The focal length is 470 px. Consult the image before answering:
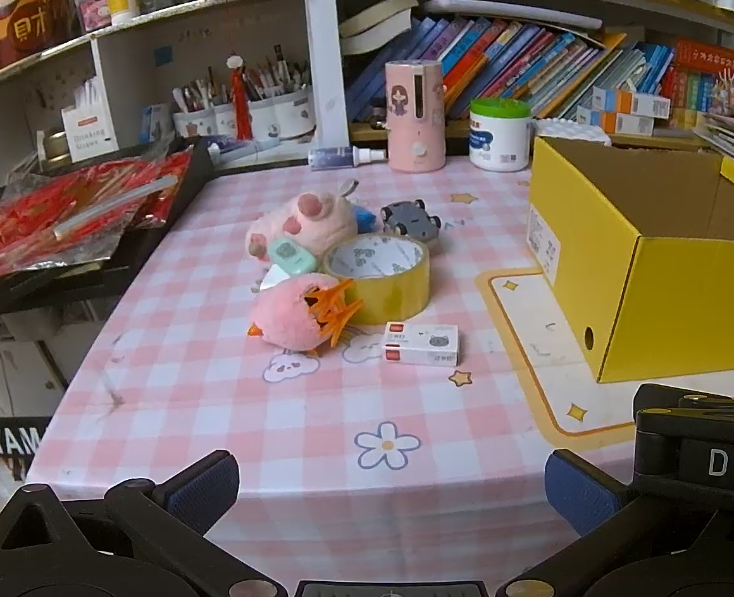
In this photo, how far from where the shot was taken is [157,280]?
1.598ft

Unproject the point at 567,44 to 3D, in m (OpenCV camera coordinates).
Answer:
(0.352, -0.470, 0.717)

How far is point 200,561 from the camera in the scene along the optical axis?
6.5 cm

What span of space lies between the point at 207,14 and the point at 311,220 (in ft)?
2.517

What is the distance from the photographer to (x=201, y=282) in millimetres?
472

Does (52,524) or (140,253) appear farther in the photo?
(140,253)

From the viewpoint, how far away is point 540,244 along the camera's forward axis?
0.432 m

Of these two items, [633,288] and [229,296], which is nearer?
[633,288]

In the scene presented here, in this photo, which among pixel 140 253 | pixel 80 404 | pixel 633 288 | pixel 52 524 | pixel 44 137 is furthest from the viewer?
pixel 44 137

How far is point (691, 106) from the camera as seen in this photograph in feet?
2.623

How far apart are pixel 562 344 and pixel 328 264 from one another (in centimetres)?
20.3

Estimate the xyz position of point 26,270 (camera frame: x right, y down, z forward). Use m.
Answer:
(-0.389, -0.041, 0.439)

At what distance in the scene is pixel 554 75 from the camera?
0.752m

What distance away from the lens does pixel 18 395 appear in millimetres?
1104

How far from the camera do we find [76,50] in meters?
0.706

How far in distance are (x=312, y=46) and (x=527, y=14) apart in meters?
0.368

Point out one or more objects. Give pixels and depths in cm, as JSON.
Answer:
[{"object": "small white rectangular carton", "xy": [421, 344], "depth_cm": 34.0}]

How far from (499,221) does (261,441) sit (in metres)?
0.375
